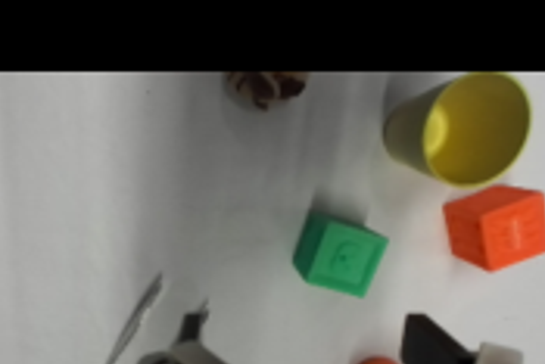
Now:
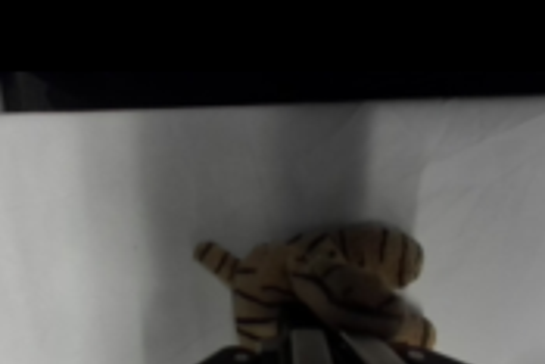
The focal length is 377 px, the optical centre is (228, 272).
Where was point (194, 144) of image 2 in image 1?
out of view
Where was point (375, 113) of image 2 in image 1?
out of view
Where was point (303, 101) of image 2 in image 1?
out of view
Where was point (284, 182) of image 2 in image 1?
out of view
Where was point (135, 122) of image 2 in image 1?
out of view
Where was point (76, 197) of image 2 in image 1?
out of view
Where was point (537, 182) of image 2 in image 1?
out of view
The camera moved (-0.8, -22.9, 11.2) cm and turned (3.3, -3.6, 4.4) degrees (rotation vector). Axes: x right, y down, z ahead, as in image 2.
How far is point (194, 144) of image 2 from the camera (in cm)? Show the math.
In image 1: out of view, so can't triangulate
Estimated depth ≈ 17.5 cm
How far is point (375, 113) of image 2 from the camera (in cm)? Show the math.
In image 1: out of view, so can't triangulate
Estimated depth ≈ 17.5 cm
